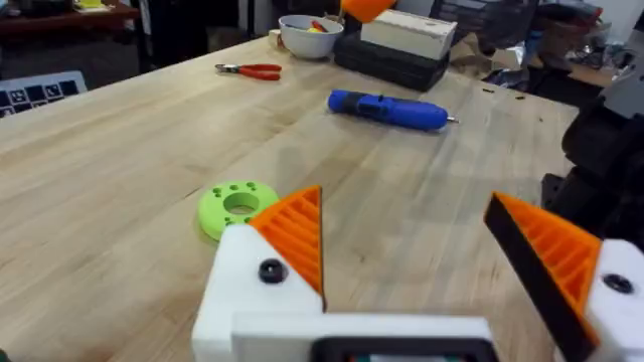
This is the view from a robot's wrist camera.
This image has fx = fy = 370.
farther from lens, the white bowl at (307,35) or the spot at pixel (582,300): the white bowl at (307,35)
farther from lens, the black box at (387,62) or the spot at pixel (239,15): the spot at pixel (239,15)
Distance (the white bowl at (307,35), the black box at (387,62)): 18.5 cm
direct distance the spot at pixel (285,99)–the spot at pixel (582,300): 59.5 cm
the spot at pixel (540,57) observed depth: 155.5 cm
